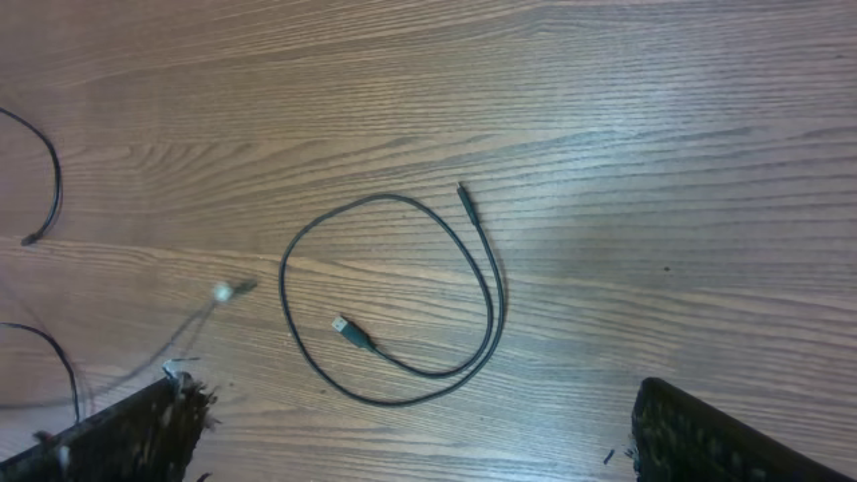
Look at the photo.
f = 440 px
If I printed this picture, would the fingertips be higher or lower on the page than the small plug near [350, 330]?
lower
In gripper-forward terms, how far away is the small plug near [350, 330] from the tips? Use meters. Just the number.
0.28
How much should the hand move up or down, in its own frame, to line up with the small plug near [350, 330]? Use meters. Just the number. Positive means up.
-0.19
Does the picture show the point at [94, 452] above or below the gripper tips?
below
